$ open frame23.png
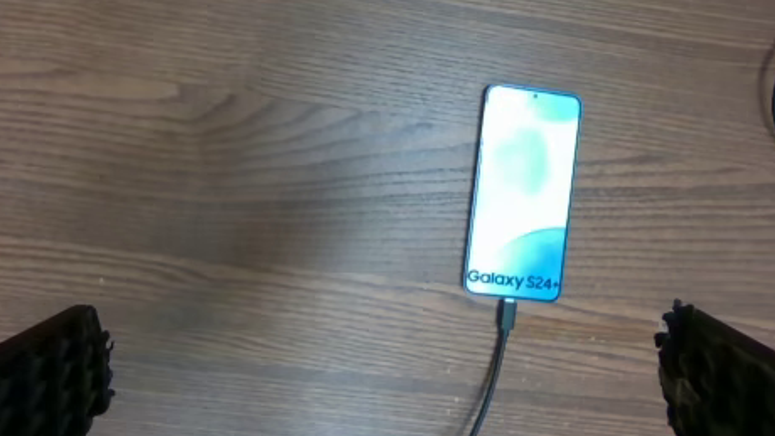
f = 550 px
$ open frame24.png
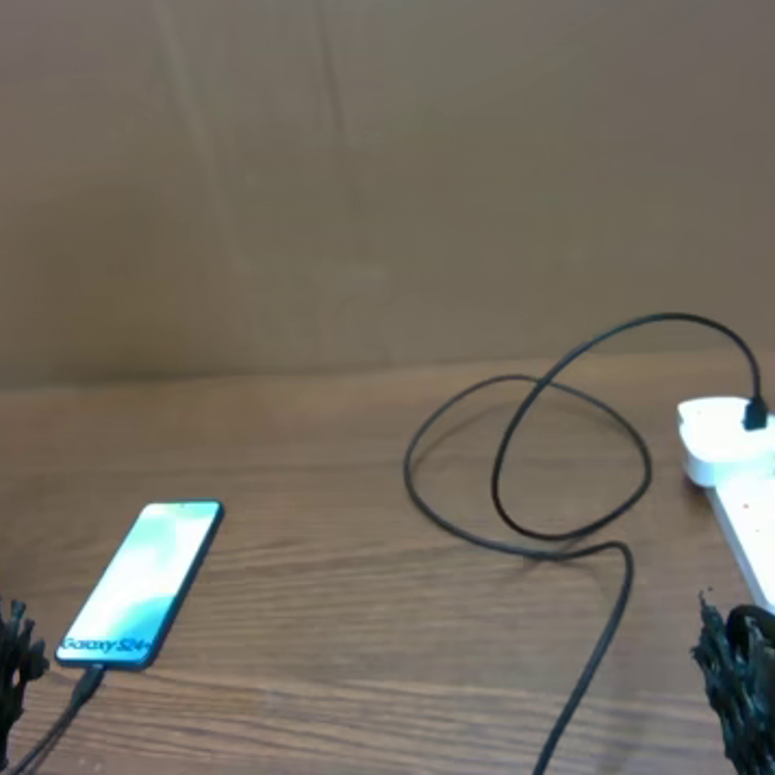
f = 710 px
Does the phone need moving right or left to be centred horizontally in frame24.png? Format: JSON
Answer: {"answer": "right"}
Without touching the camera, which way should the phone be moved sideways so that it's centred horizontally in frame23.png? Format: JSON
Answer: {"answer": "left"}
